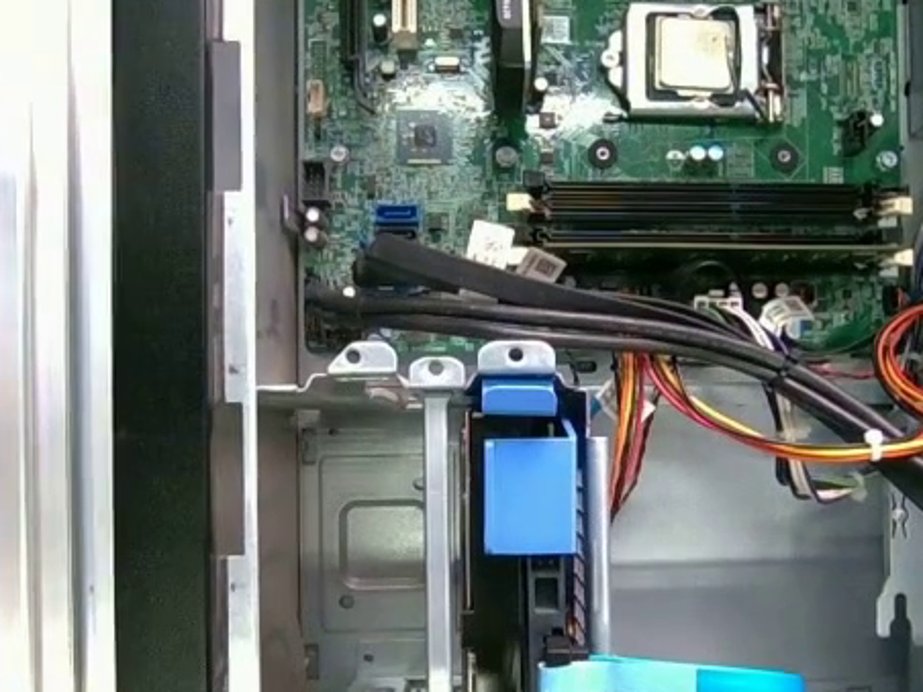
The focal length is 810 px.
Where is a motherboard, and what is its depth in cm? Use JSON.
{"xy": [656, 105], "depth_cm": 32.0}
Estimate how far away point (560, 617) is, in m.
0.18
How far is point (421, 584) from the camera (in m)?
0.33
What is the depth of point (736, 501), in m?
0.34
